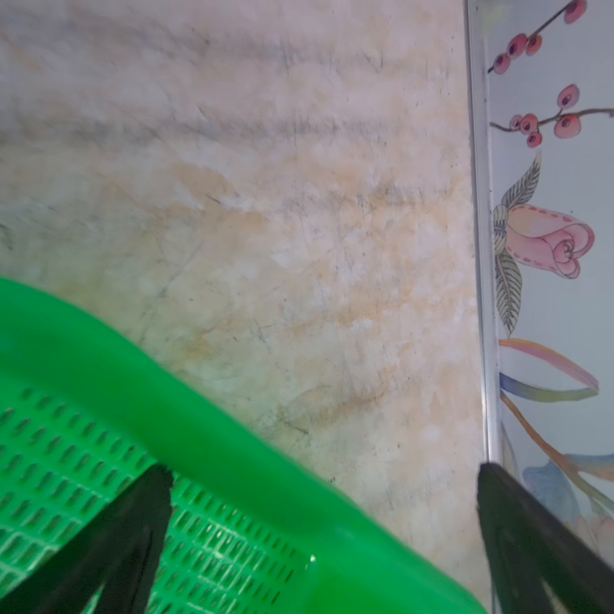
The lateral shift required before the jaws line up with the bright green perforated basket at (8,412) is 11.9 cm to the left.
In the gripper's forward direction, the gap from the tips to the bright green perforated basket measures 3.3 cm.
